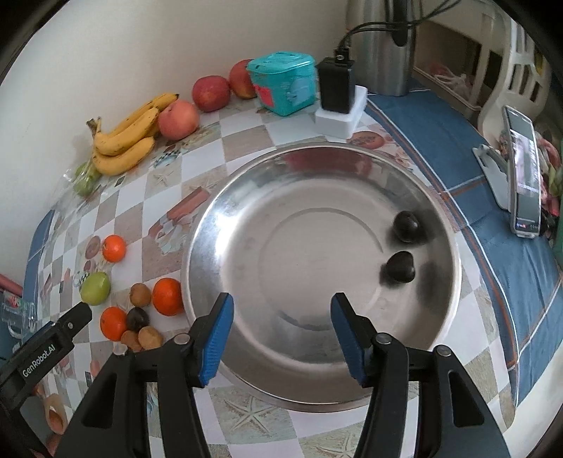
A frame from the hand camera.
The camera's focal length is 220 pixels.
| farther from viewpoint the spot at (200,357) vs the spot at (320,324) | the spot at (320,324) |
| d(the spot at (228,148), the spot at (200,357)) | 27.1 cm |
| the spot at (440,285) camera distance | 13.8 cm |
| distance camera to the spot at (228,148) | 27.2 cm |
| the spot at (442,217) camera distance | 14.7 cm |
